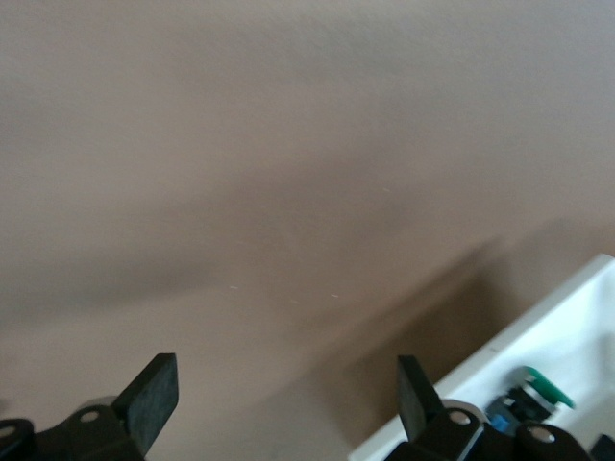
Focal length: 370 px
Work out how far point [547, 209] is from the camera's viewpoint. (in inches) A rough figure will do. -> approx. 15 inches
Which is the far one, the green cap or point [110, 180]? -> the green cap
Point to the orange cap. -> I can't answer that: there isn't an orange cap in the photo.
